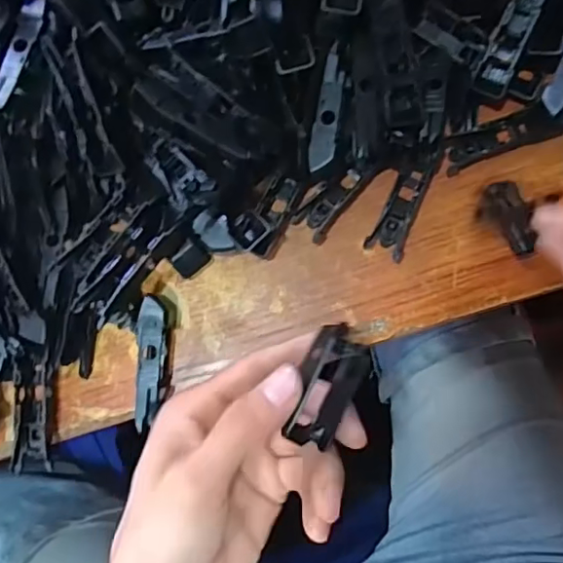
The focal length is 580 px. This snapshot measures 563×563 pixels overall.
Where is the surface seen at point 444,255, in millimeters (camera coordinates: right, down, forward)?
(88, -14, 307)

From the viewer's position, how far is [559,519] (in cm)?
37.8

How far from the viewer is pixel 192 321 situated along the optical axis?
1.029ft

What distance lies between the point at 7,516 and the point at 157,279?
0.924 feet

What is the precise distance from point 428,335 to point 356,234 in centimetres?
14.7

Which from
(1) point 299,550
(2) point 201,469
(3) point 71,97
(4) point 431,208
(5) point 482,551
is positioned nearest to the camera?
(2) point 201,469

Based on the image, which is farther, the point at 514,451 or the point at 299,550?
the point at 299,550

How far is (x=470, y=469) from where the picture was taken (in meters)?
0.40

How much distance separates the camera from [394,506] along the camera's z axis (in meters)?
0.45

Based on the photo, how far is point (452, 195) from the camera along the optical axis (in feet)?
1.02

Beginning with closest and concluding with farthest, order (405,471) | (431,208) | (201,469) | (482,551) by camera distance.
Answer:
(201,469) → (431,208) → (482,551) → (405,471)

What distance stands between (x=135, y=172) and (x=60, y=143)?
0.04 m

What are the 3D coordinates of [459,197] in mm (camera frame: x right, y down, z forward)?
(98, -46, 311)

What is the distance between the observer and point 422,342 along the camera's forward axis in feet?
1.41

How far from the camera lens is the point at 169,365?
30.9cm

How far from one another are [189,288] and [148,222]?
0.04 meters

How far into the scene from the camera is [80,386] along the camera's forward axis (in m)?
0.31

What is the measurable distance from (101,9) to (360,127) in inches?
5.57

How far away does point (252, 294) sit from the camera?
0.31m

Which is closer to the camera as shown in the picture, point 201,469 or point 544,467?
point 201,469

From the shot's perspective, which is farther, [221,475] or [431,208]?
[431,208]

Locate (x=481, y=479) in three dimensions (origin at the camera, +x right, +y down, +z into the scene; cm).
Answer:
(13.8, 13.6, 39.5)

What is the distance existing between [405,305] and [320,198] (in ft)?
0.24
